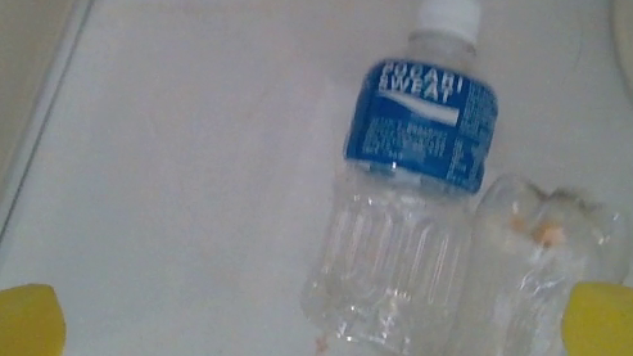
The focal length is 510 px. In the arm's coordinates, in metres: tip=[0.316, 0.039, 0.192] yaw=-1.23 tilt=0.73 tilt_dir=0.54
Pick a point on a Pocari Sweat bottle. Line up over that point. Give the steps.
Pocari Sweat bottle: at (419, 129)
Going straight down, the gripper lands at: (372, 275)
Gap right in the image ~ 0.025 m
Gap up in the image ~ 0.059 m
Image right, in the arm's axes = (cos(yaw), sin(yaw)) = (cos(-1.23), sin(-1.23)) = (0.334, -0.942)
Image up, in the arm's axes = (-sin(yaw), cos(yaw)) = (0.942, 0.334)
Move = gap right * image right + gap up * image up = 0.025 * (0.334, -0.942) + 0.059 * (0.942, 0.334) = (0.064, -0.004) m
Target = tip + move = (0.316, 0.039) + (0.064, -0.004) = (0.380, 0.035) m
Length of the move = sqrt(0.064**2 + (-0.004)**2) = 0.064 m
Already lined up (within 0.02 m)? 0.064 >= 0.02, so no
